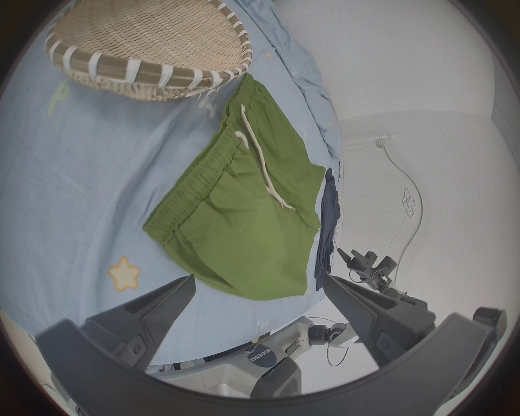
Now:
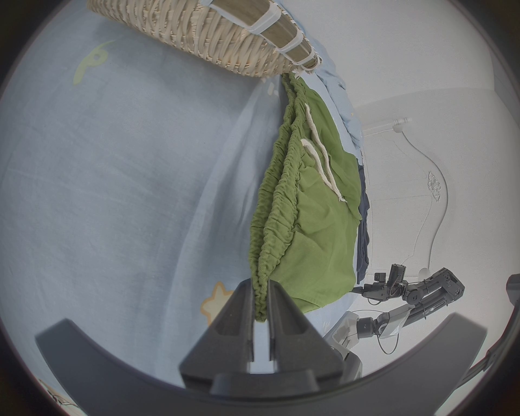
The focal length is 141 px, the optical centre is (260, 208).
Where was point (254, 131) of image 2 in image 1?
[171, 143]
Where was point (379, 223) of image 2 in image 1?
[349, 233]
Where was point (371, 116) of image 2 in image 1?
[357, 128]
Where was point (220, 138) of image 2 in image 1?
[135, 152]
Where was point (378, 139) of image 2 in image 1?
[359, 152]
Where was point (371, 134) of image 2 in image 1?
[354, 146]
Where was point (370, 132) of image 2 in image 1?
[353, 144]
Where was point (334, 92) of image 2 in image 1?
[312, 100]
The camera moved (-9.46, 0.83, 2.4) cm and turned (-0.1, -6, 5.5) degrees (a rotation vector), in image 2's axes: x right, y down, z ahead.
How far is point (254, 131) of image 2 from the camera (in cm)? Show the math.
Match in image 1: (171, 143)
Lens distortion: too large to triangulate
Estimated depth: about 13.2 cm
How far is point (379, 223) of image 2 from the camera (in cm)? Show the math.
Match in image 1: (349, 233)
Lens distortion: too large to triangulate
Estimated depth: about 80.8 cm
